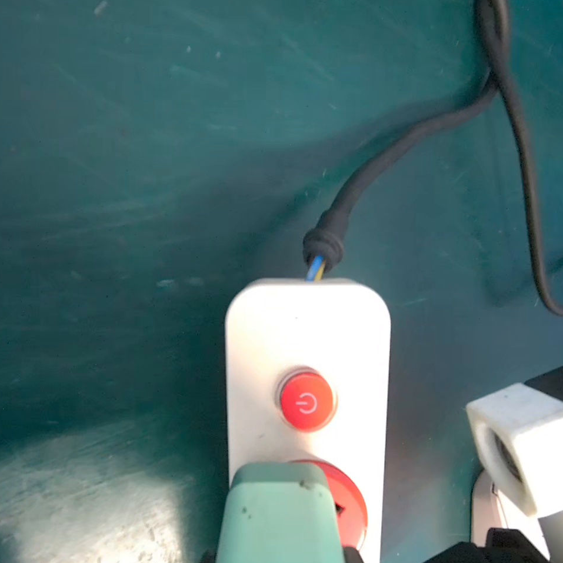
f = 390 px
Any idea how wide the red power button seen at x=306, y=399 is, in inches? I'd put it at 0.6 inches.
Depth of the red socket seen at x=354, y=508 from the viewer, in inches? Roughly 4.2 inches.
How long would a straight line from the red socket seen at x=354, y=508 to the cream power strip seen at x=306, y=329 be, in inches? Somewhere around 1.8 inches.
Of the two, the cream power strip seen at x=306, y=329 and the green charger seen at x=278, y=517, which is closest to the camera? The nearer one is the green charger.
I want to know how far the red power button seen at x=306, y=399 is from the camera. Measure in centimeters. Roughly 10.5 centimeters.
